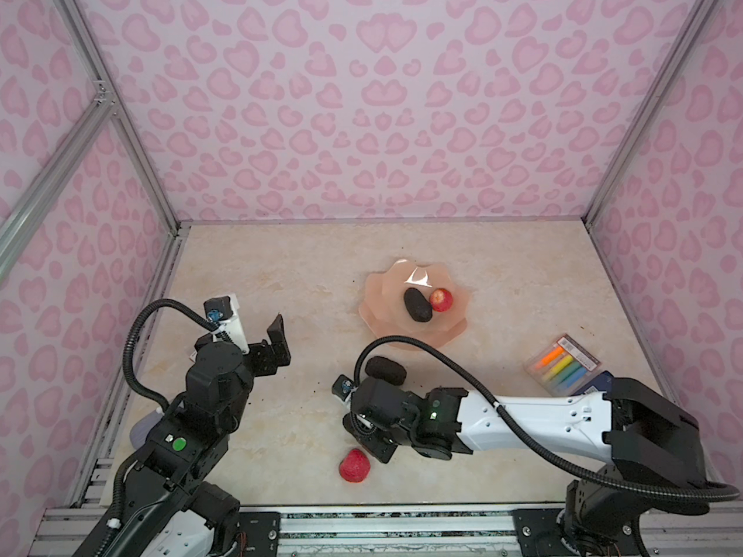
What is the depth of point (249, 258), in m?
1.158
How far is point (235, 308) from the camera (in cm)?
64.3
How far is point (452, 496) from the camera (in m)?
0.801
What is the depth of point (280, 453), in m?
0.843
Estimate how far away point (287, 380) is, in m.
0.936
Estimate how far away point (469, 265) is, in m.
1.139
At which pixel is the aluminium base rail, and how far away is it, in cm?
(484, 536), 76.0 cm
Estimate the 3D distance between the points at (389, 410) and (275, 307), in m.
0.529
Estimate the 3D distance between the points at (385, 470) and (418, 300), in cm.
37.4
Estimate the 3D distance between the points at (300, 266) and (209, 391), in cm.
63.4
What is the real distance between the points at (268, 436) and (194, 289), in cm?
43.0
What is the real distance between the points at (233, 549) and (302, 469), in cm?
16.7
